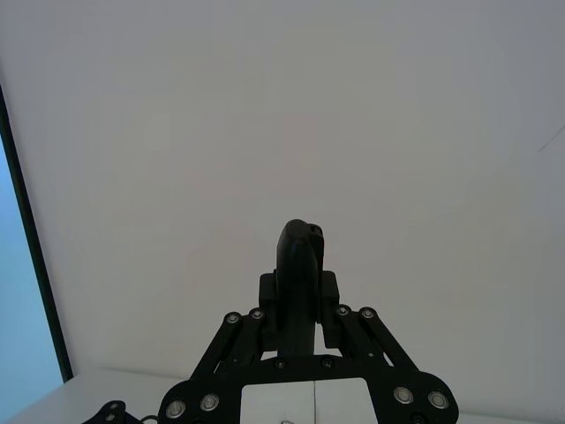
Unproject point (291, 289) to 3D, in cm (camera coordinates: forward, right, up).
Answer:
(15.3, 0.3, -3.4)

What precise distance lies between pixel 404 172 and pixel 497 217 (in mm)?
134

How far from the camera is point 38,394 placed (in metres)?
0.838

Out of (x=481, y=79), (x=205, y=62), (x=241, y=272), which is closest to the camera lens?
(x=481, y=79)

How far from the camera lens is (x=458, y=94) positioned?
0.427 metres

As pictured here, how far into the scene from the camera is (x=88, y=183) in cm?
62.1

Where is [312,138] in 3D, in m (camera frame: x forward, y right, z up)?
(0.490, 0.041, 0.104)

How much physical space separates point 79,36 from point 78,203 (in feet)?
0.938

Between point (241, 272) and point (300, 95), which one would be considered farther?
point (241, 272)

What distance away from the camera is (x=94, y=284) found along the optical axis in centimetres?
68.9

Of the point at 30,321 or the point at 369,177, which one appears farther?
the point at 30,321

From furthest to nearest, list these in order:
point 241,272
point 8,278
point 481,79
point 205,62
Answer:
1. point 8,278
2. point 241,272
3. point 205,62
4. point 481,79

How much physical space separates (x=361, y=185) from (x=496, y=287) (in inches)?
9.26

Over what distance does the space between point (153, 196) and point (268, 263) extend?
22.9 cm

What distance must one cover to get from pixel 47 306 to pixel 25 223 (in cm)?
19.0

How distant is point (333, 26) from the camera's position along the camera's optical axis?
44.3 centimetres

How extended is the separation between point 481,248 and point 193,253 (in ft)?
1.467

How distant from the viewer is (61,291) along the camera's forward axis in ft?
2.357

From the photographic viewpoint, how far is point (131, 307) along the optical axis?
68.0 centimetres

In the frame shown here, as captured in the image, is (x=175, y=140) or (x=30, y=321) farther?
(x=30, y=321)

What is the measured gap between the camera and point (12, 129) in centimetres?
63.0

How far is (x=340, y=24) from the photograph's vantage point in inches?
17.32

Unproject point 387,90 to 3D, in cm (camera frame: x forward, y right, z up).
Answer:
(44.7, 13.3, 15.7)
